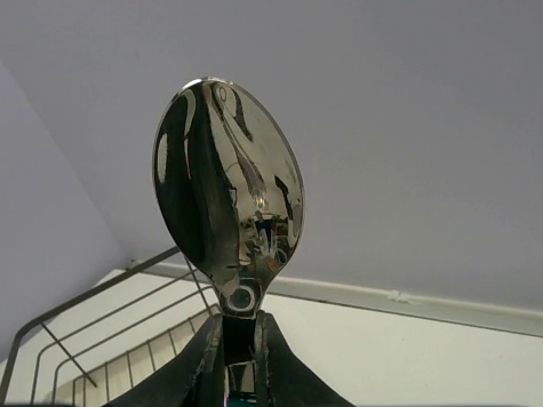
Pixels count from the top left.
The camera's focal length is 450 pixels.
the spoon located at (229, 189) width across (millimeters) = 40
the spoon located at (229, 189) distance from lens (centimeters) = 12
